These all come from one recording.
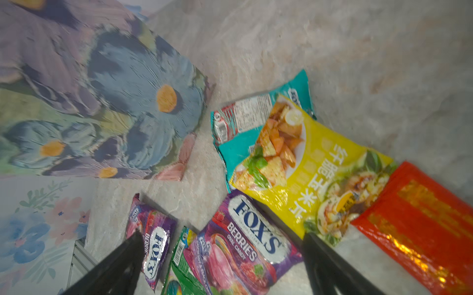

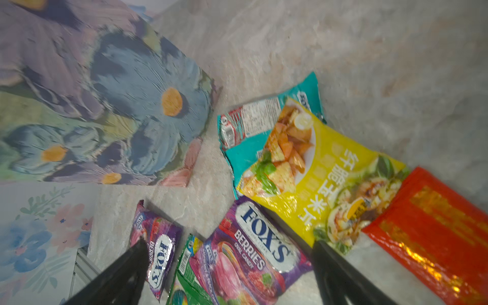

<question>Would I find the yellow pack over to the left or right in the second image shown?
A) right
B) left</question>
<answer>A</answer>
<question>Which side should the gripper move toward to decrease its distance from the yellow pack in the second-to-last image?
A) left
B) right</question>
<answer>B</answer>
